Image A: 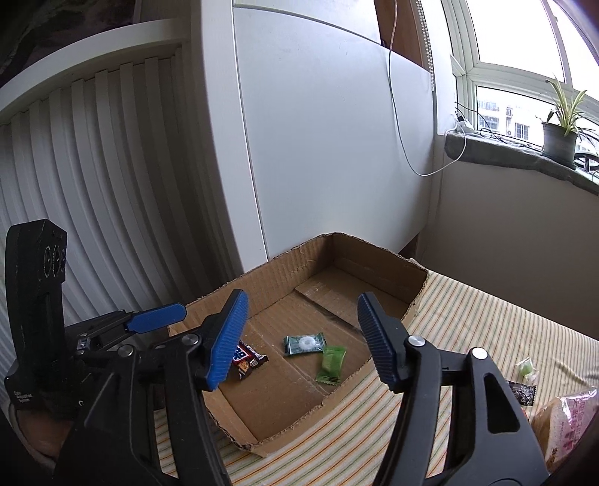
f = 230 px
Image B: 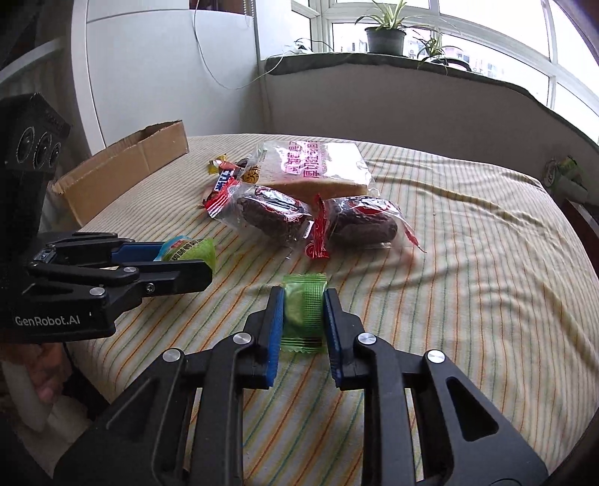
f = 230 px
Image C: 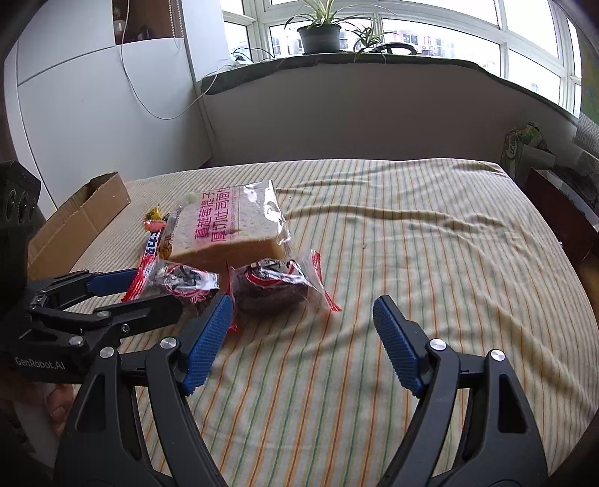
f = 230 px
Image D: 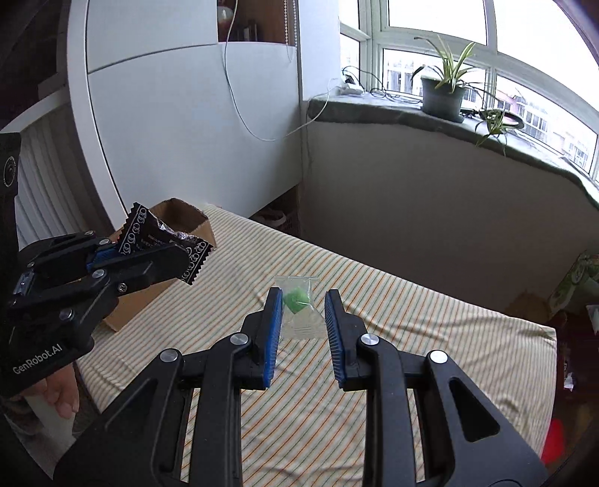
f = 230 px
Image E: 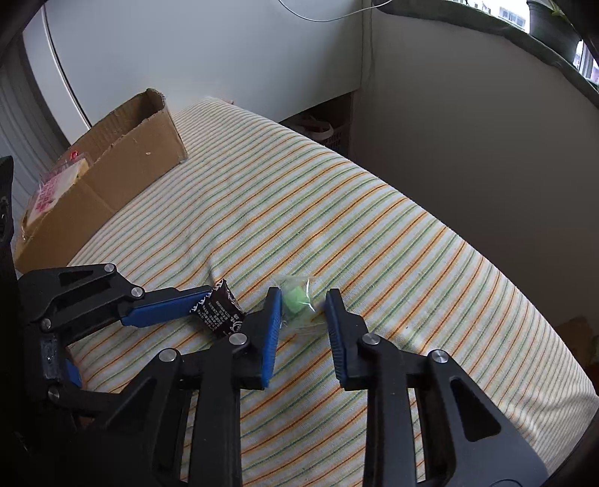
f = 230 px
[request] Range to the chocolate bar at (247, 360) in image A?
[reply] 20.1 centimetres
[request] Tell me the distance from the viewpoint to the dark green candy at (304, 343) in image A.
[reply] 23.3 centimetres
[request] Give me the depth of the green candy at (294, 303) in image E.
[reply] 11.7 centimetres
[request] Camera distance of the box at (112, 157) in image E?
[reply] 14.2 centimetres
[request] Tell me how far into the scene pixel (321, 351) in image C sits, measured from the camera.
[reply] 12.6 centimetres
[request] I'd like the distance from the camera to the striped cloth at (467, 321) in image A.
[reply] 22.4 centimetres
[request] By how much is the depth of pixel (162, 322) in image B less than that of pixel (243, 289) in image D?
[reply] 21.2 centimetres
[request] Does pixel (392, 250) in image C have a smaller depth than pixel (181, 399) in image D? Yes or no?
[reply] no
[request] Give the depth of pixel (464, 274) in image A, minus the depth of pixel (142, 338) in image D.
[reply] 38.6 centimetres
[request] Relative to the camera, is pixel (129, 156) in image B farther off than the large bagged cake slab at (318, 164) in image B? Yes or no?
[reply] yes
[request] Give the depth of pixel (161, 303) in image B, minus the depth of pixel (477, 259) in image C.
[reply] -2.7 centimetres
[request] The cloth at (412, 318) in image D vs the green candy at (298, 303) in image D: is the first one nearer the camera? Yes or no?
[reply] no
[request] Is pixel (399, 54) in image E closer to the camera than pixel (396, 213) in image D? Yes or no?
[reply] yes
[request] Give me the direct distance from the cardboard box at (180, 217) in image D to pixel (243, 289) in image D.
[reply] 24.5 centimetres
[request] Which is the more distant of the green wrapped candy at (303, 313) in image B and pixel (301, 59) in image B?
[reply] pixel (301, 59) in image B
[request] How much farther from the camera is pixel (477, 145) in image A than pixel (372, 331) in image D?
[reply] 21.1 centimetres
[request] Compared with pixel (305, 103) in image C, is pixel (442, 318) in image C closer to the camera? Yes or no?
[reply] yes
